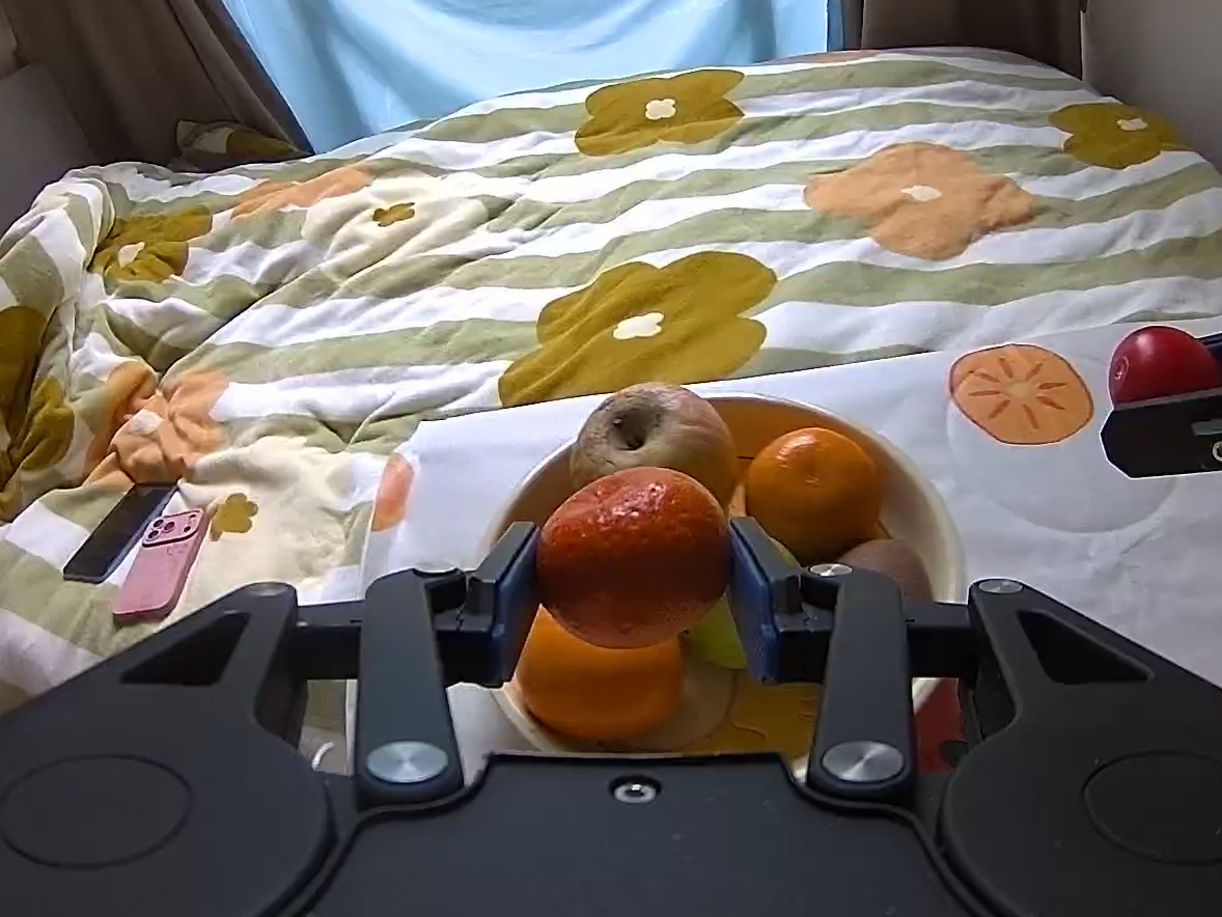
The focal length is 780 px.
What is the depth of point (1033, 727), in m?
0.062
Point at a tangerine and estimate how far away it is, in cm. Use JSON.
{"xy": [633, 555], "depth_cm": 13.0}
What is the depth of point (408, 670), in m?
0.078
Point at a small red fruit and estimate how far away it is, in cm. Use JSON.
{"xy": [1157, 359], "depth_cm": 15.9}
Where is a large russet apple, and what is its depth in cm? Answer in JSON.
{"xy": [656, 424], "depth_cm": 31.9}
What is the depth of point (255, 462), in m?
0.715
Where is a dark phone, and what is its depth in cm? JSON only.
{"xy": [103, 551], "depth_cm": 63.6}
